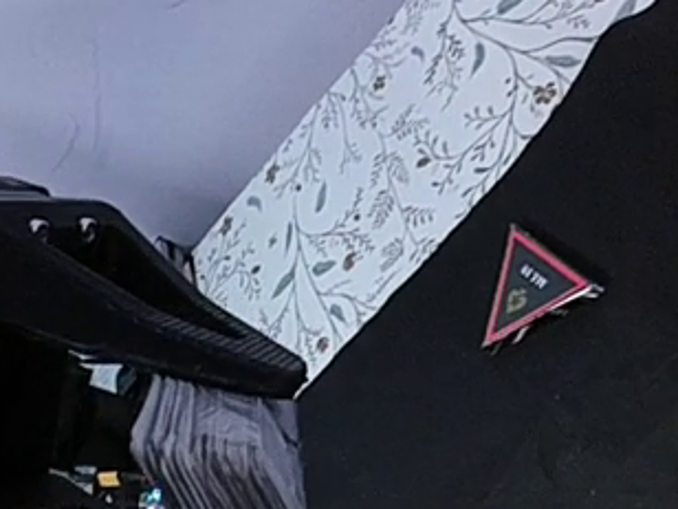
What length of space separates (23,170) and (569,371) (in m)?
0.52

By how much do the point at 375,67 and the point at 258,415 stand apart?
45.6cm

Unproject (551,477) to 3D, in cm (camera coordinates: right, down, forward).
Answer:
(9.4, 10.0, 31.6)

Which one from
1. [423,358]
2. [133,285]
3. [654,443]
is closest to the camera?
[133,285]

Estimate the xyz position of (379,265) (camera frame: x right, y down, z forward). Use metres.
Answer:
(0.025, 0.007, 0.465)

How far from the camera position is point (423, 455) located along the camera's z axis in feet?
1.24

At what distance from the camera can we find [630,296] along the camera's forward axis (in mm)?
321

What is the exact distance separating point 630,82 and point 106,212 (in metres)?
0.28

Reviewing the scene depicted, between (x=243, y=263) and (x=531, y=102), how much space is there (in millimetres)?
271

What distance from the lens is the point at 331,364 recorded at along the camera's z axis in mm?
460

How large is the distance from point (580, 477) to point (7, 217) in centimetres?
25.7

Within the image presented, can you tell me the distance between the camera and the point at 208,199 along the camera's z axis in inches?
28.21

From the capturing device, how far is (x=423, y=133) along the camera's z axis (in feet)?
1.58

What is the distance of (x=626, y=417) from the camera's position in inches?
11.77

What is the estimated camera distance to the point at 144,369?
0.468 ft

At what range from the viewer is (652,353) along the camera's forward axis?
11.83 inches

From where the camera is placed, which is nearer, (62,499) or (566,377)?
(62,499)

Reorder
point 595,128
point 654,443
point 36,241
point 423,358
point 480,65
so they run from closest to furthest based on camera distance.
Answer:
point 36,241, point 654,443, point 595,128, point 423,358, point 480,65

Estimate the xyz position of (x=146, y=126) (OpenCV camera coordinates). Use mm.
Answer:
(-173, -113, 651)

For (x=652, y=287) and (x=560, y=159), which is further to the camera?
(x=560, y=159)

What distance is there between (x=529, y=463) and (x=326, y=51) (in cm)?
43.2

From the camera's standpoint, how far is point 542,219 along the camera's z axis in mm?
378

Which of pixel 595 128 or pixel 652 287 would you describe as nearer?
pixel 652 287
